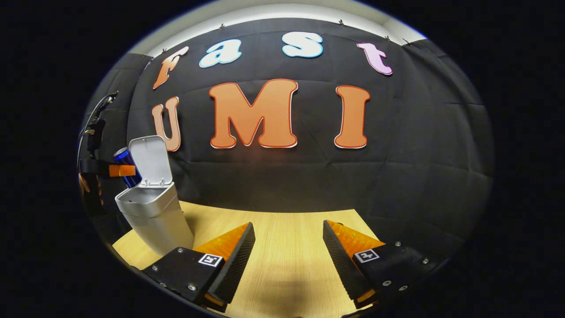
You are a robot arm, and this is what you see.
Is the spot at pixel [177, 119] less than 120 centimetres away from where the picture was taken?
Yep.
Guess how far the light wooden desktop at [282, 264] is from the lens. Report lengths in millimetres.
335 millimetres from the camera.
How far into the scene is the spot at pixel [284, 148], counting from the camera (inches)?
Close to 21.1 inches.
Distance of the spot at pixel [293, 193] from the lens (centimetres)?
Around 60.5 centimetres.
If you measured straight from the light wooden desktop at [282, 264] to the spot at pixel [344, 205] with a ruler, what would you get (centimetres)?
Estimated: 43.5 centimetres.
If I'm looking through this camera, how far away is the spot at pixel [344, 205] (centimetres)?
Looks like 62.1 centimetres.
